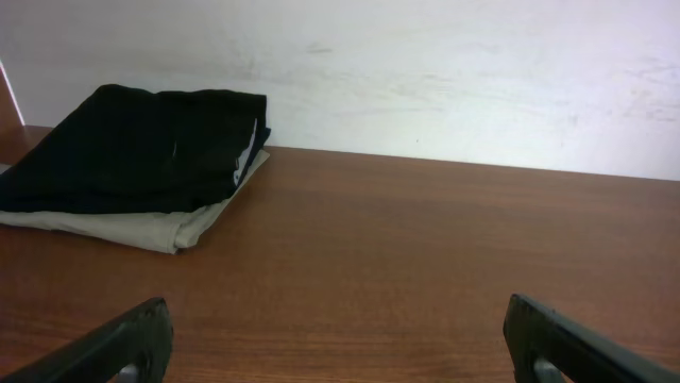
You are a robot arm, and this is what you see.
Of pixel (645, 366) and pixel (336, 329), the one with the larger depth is pixel (336, 329).
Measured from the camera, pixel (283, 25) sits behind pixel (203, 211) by fifteen centimetres.
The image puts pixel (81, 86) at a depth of fifty-nine centimetres.
